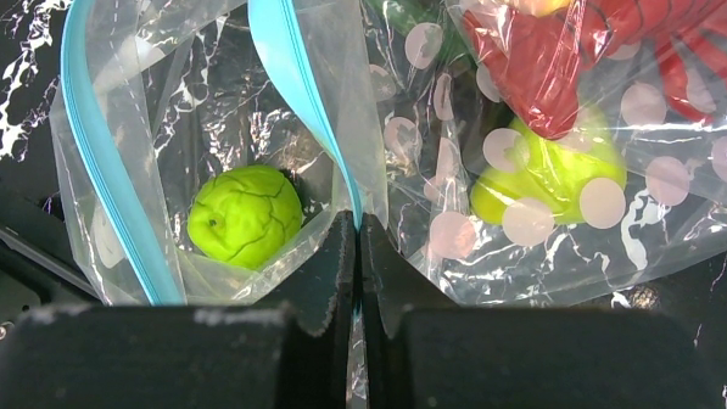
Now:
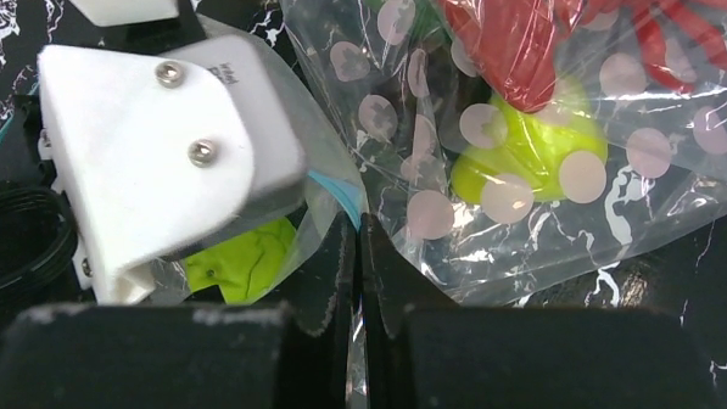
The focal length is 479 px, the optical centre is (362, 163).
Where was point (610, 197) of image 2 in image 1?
[626, 221]
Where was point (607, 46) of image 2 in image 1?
[629, 77]
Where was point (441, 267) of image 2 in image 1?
[458, 284]
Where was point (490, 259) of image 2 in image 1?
[506, 278]
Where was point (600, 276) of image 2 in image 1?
[615, 298]
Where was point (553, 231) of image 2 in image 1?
[569, 253]
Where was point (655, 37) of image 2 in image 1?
[677, 69]
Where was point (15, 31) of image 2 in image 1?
[47, 41]
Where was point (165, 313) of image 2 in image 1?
on the gripper
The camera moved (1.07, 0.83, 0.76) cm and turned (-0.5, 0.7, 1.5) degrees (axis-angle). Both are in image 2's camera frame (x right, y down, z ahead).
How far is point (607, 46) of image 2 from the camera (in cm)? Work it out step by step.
Same point in image 1: (629, 77)
Lens distortion: small
Corrected for the turn = (629, 77) rotated by (0.5, -0.7, -1.5) degrees = (619, 66)
Parallax in y = 66 - 46 = 20 px
Pixels from centre = 66 - 163 = -97 px
Depth = (focal length · move down - pixels from centre · move ahead) / parallax = (479 · 0.83 - (-97) · 0.76) / 20 = (397.57 - (-73.72)) / 20 = 471.29 / 20 = 23.6 cm
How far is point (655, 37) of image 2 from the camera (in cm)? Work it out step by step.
Same point in image 1: (677, 69)
Lens distortion: small
Corrected for the turn = (677, 69) rotated by (0.5, -0.7, -1.5) degrees = (667, 57)
Parallax in y = 57 - 37 = 20 px
Pixels from centre = 57 - 163 = -106 px
Depth = (focal length · move down - pixels from centre · move ahead) / parallax = (479 · 0.83 - (-106) · 0.76) / 20 = (397.57 - (-80.56)) / 20 = 478.13 / 20 = 23.9 cm
